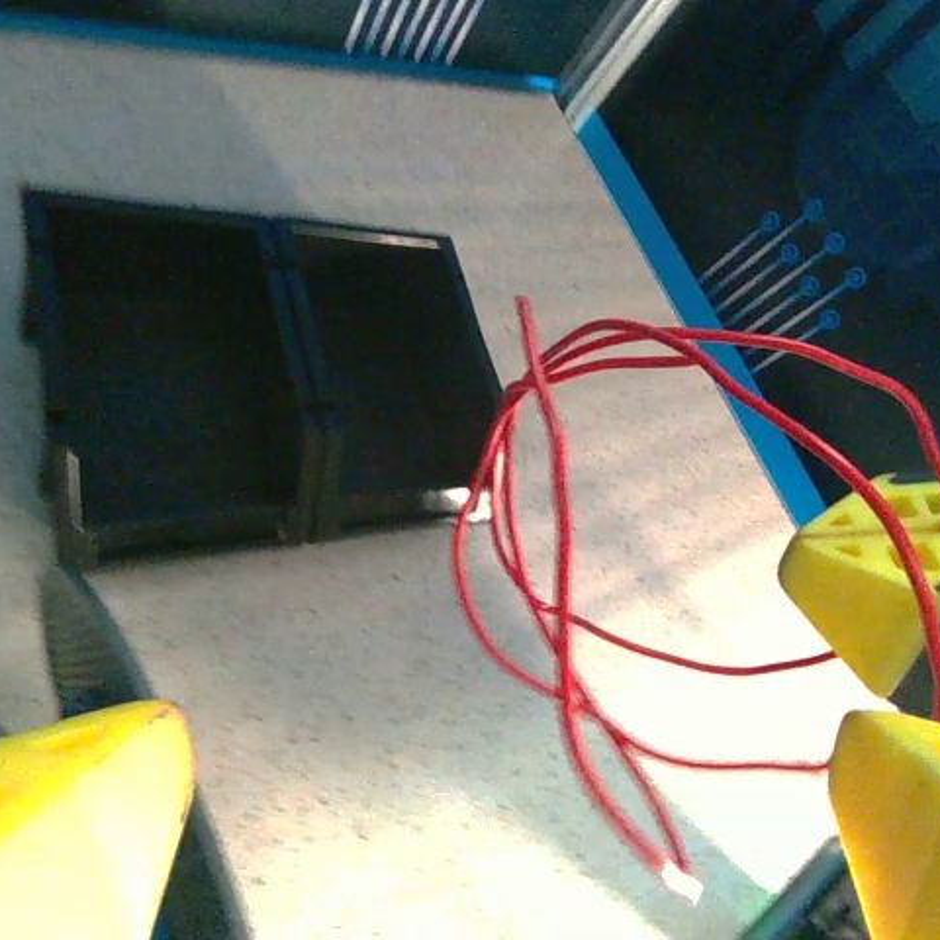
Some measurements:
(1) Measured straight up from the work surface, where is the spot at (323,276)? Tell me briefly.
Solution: Its height is 1.6 inches.
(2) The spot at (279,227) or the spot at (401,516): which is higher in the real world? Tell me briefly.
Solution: The spot at (279,227) is higher.
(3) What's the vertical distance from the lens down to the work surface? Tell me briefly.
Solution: It's 16.0 inches up.
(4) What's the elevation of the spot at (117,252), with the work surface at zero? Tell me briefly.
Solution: It's 1.9 inches up.
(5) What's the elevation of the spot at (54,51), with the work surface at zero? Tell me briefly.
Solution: Its height is 0.0 inches.
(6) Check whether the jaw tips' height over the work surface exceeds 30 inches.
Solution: no
